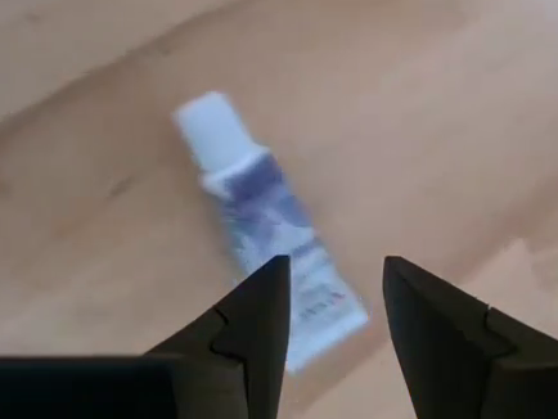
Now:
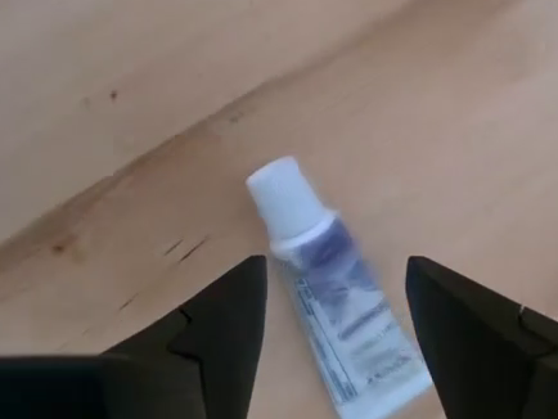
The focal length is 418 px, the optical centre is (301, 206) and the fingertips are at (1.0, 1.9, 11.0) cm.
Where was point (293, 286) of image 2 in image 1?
[221, 220]
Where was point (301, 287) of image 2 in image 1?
[229, 220]
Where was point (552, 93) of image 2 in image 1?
[484, 45]
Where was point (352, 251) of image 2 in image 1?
[281, 187]
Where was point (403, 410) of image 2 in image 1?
[338, 346]
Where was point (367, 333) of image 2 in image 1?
[299, 269]
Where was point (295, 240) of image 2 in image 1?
[220, 174]
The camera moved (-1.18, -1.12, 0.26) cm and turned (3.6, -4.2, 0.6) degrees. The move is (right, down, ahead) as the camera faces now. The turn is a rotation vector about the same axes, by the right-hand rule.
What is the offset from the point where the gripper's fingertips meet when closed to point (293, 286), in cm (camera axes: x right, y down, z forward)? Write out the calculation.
Same point in image 1: (221, 220)
Lens distortion: small
With the camera's turn undone = (221, 220) rotated by (-3.6, 4.2, -0.6) degrees = (252, 247)
Shift in x = 252 - 293 = -41 px
Pixels from centre = 252 - 301 = -49 px
Depth = (focal length · move right - pixels from centre · move ahead) / shift = (418 · (-1.18) - (-49) · 0.26) / (-41) = (-493.24 - (-12.74)) / (-41) = -480.5 / (-41) = 11.7 cm
Right of the camera = (x - centre x) · depth / focal length = (293 - 301) · 11.7 / 418 = -0.2 cm
Down from the camera = (y - centre y) · depth / focal length = (286 - 206) · 11.7 / 418 = 2.2 cm
From the fingertips = (right, down, depth) - fingertips = (-0.2, 2.2, 11.7) - (1.0, 1.9, 11.0) = (-1.2, 0.3, 0.7) cm
Would the fingertips close on that exact spot? maybe
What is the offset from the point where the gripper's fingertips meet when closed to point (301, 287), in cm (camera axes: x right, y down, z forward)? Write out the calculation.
Same point in image 1: (229, 220)
Lens distortion: small
With the camera's turn undone = (229, 220) rotated by (-3.6, 4.2, -0.6) degrees = (260, 247)
Shift in x = 260 - 301 = -41 px
Pixels from centre = 260 - 301 = -41 px
Depth = (focal length · move right - pixels from centre · move ahead) / shift = (418 · (-1.18) - (-41) · 0.26) / (-41) = (-493.24 - (-10.66)) / (-41) = -482.58 / (-41) = 11.8 cm
Right of the camera = (x - centre x) · depth / focal length = (301 - 301) · 11.8 / 418 = 0.0 cm
Down from the camera = (y - centre y) · depth / focal length = (287 - 206) · 11.8 / 418 = 2.3 cm
From the fingertips = (right, down, depth) - fingertips = (0.0, 2.3, 11.8) - (1.0, 1.9, 11.0) = (-1.0, 0.4, 0.8) cm
Would the fingertips close on that exact spot? maybe
